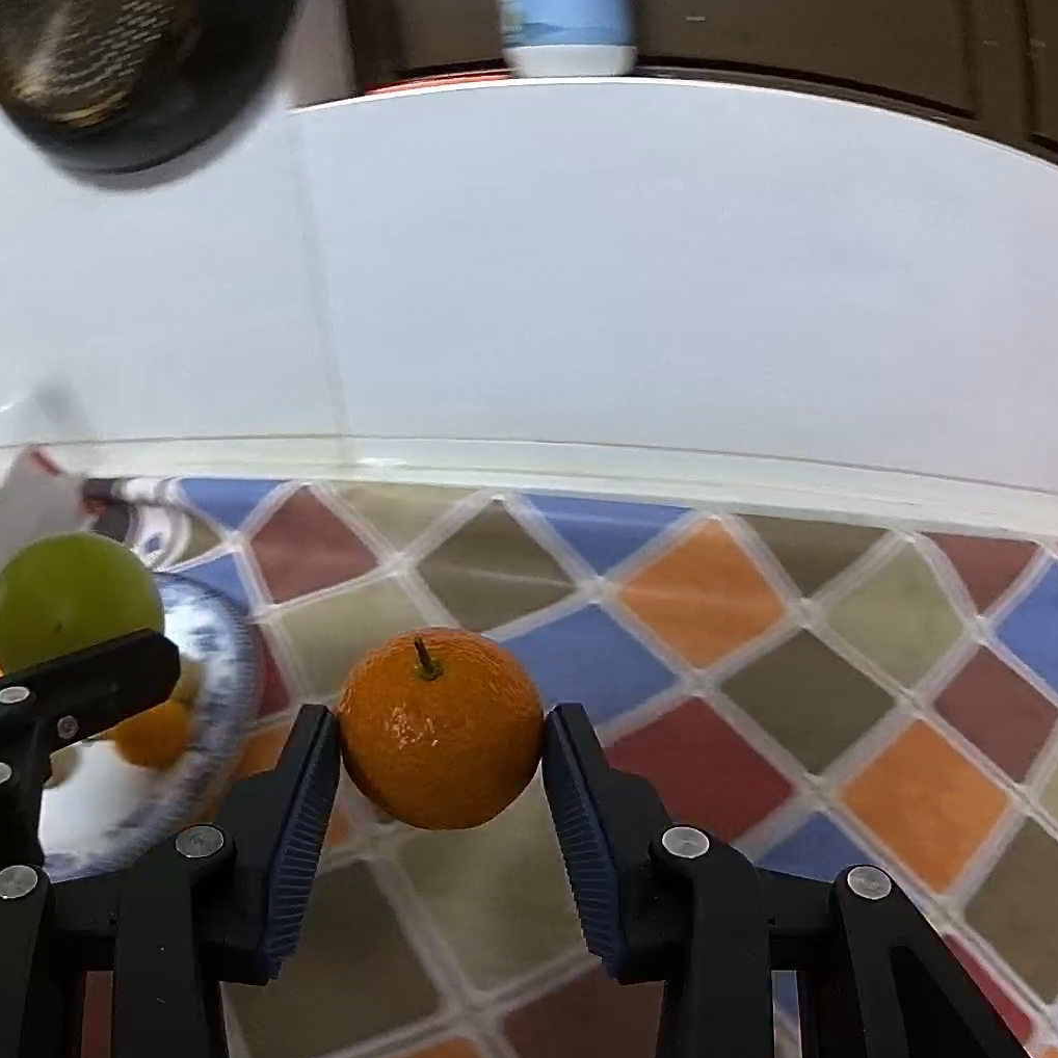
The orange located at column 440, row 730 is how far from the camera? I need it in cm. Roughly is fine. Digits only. 11
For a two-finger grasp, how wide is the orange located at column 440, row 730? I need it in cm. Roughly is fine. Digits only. 4
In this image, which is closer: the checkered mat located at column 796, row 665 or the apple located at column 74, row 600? apple
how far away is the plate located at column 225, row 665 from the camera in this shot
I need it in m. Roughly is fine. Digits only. 0.29
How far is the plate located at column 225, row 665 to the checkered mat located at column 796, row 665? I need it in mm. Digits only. 267
